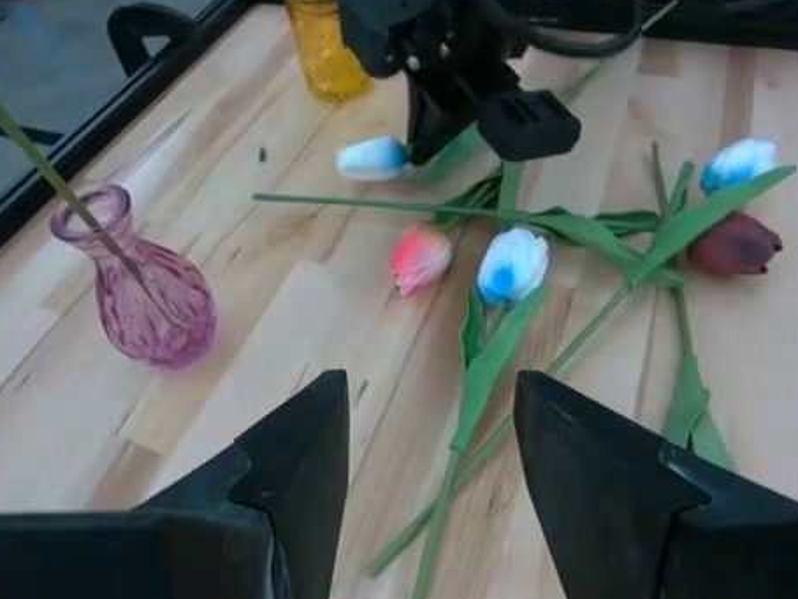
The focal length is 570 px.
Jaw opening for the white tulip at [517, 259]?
3.8 cm

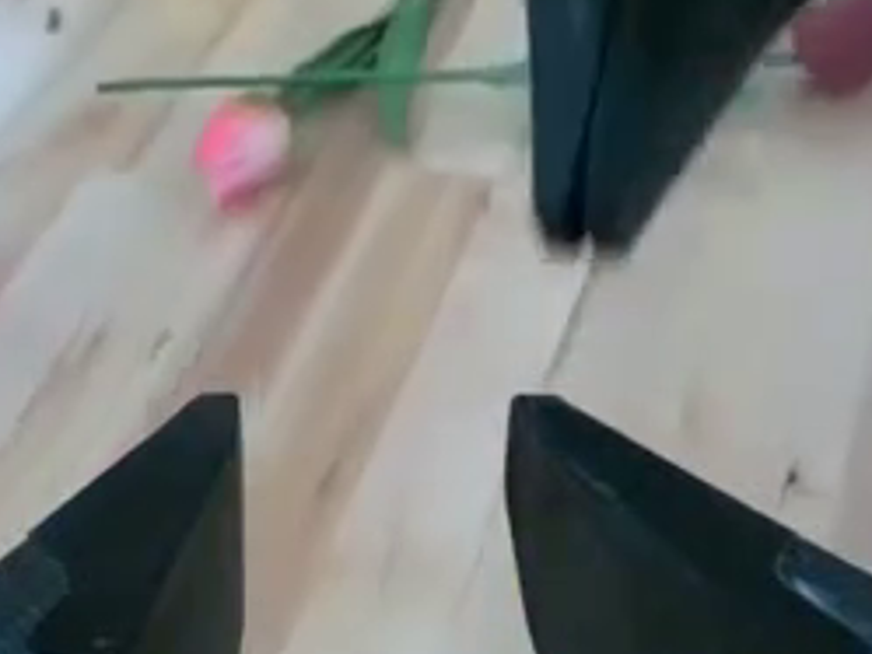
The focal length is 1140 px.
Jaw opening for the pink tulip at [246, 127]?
3.9 cm

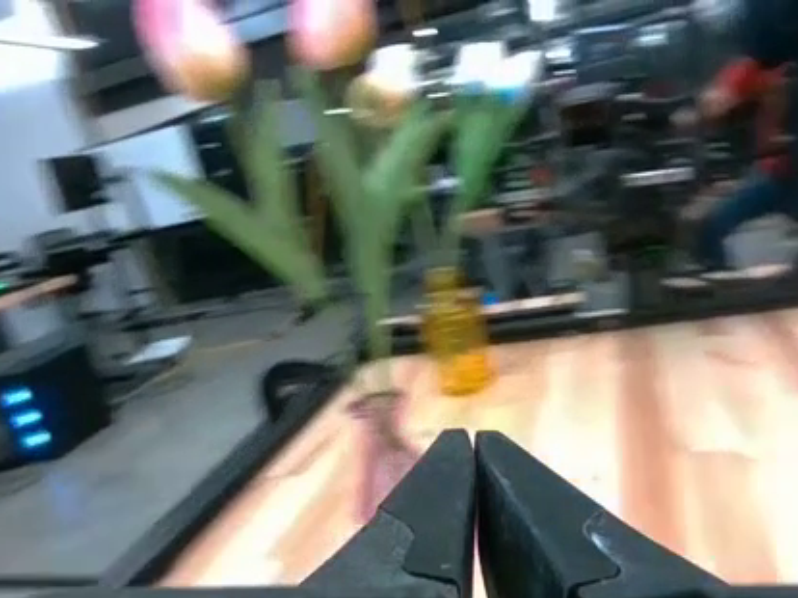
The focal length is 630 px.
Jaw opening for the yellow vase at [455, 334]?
6.4 cm

